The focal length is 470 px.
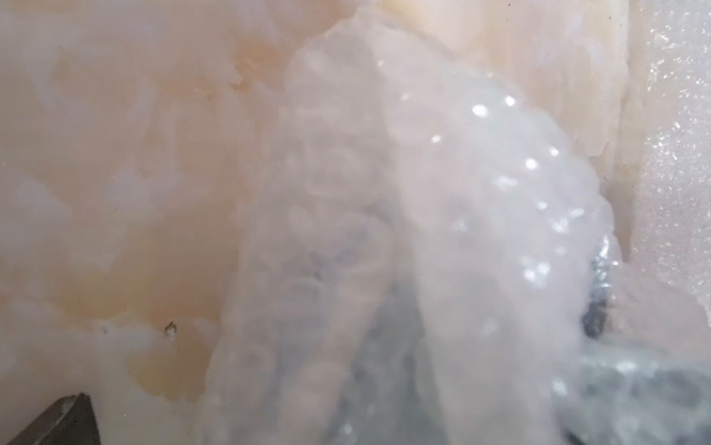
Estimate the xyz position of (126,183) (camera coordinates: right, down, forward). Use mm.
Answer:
(-49, -8, 92)

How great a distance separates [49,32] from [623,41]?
302 mm

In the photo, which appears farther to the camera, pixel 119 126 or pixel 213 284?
pixel 213 284

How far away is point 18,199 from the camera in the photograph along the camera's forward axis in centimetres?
7.8

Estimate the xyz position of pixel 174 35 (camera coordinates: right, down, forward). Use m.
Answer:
(-0.040, -0.038, 0.094)

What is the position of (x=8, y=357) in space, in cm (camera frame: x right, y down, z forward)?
(-6.5, 2.4, 8.2)

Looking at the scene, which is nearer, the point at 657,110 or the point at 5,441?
the point at 5,441

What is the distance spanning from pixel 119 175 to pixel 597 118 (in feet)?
0.840

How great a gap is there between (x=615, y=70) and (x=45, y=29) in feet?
0.955

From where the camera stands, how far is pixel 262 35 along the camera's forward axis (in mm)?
111

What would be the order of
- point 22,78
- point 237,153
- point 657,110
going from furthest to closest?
point 657,110, point 237,153, point 22,78

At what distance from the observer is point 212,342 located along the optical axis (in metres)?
0.114

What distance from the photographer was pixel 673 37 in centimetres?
32.9

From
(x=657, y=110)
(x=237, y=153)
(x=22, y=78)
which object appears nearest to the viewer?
(x=22, y=78)

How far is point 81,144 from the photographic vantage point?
0.085 meters

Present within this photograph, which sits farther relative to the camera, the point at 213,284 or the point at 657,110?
the point at 657,110

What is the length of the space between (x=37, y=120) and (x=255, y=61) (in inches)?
2.01

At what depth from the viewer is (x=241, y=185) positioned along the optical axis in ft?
0.371

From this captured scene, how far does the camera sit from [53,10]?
3.02 inches

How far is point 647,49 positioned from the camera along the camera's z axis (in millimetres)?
307

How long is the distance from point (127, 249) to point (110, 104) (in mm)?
29

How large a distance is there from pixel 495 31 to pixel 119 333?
0.167 m

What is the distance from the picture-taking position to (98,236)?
90 millimetres
